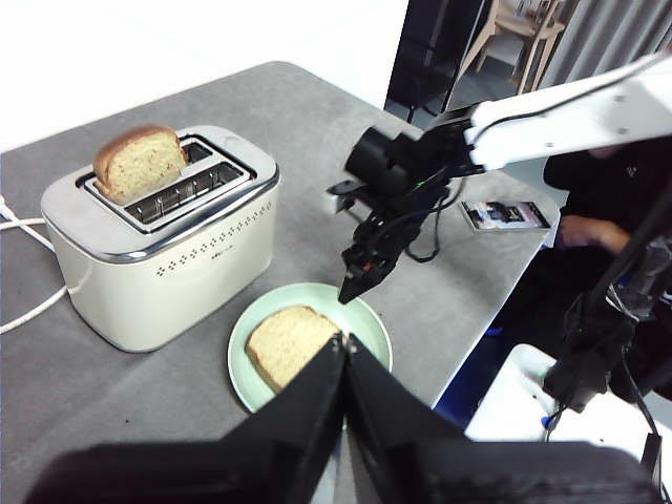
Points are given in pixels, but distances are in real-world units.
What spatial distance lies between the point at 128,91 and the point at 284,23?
45.6cm

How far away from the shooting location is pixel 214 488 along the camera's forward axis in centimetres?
5.2

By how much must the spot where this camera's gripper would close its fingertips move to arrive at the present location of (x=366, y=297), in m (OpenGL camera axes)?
(0.035, -0.040, -0.575)

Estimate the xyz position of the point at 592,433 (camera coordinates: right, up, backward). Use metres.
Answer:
(0.315, -0.229, -0.606)

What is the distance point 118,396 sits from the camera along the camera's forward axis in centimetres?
54.0

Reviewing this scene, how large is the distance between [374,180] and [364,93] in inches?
52.75

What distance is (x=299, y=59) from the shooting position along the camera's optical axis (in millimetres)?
1328

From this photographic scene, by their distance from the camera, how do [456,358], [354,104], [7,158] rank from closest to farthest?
[456,358], [7,158], [354,104]

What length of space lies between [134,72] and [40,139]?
0.704ft

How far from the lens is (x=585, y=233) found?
101.2 cm

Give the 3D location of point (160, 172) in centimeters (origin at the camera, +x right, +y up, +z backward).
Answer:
(-21.0, 9.2, -54.9)

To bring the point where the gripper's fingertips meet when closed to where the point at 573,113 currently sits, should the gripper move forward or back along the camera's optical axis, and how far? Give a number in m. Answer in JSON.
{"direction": "forward", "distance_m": 0.299}

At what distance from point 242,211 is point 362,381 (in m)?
0.464

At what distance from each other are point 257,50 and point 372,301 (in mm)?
779

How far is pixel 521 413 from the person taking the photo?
613mm

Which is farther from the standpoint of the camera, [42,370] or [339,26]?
[339,26]

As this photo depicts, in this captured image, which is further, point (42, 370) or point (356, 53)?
point (356, 53)

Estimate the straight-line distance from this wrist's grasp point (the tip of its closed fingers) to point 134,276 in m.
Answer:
0.397

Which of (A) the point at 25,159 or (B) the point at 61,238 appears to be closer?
(B) the point at 61,238

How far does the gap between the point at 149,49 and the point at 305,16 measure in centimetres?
47.9

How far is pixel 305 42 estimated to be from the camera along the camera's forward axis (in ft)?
4.281

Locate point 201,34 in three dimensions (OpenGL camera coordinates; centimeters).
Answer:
(-29.9, 45.9, -100.5)

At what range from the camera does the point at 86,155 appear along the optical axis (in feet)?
2.710

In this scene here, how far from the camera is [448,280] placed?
0.764m

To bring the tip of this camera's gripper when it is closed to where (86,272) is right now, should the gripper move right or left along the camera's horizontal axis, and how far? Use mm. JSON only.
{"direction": "left", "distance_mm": 260}

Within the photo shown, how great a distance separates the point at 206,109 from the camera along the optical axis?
0.999 metres

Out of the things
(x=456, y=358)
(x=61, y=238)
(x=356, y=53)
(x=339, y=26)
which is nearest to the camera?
(x=61, y=238)
